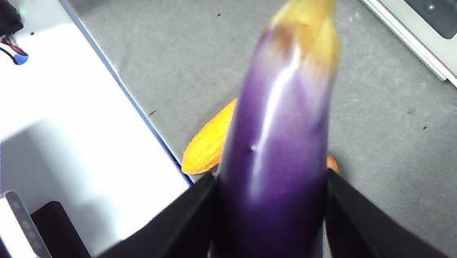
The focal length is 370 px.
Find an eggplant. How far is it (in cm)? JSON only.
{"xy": [266, 246], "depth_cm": 9.5}
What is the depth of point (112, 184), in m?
0.423
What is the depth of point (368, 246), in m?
0.077
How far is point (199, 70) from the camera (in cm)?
47.4
